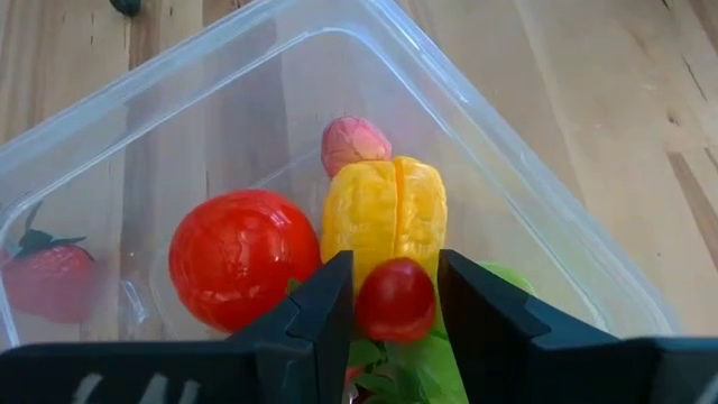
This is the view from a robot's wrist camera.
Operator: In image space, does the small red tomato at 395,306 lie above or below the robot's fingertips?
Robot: below
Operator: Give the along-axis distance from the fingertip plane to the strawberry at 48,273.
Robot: 55 mm
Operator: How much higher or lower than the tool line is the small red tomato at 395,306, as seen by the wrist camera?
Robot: 4 mm down
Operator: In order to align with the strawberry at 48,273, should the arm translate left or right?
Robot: left
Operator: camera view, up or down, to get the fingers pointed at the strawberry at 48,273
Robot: down
